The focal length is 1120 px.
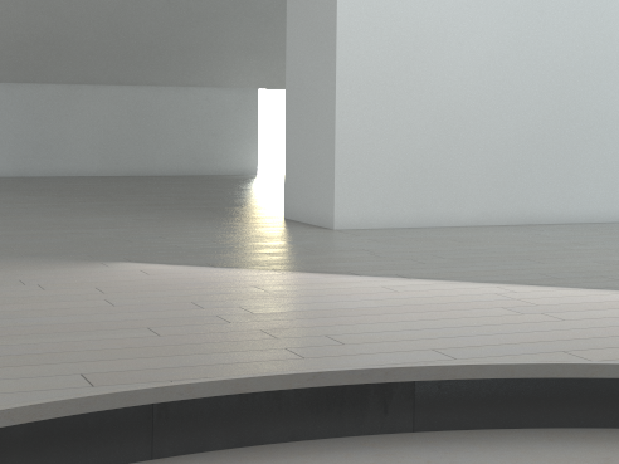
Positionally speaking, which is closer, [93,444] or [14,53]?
[93,444]

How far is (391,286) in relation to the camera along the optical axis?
4.38m

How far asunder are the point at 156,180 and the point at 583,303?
684cm

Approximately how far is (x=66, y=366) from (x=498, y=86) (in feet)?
14.5

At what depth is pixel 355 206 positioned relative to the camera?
6.44 meters

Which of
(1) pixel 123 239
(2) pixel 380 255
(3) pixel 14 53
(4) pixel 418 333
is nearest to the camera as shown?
(4) pixel 418 333

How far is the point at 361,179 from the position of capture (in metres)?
6.43

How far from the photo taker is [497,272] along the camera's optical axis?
4.83 m

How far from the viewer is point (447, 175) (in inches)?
263

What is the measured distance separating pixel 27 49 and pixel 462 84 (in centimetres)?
500

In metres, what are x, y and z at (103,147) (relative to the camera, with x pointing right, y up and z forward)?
(-2.04, 0.83, 10.94)

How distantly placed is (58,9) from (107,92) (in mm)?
1340

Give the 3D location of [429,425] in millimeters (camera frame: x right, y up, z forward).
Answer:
(312, -504, 3050)

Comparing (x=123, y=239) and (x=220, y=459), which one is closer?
(x=220, y=459)

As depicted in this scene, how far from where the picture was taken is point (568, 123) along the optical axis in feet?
23.0

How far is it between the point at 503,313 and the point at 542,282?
79cm

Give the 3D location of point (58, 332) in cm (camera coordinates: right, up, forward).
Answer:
(-74, -30, 331)

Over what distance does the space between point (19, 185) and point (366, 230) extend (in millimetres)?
4170

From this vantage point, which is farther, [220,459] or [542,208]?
[542,208]

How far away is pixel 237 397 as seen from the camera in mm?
2830

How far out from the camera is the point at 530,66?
6848mm

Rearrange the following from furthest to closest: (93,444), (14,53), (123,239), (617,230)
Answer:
1. (14,53)
2. (617,230)
3. (123,239)
4. (93,444)

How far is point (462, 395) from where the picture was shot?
3.07 metres
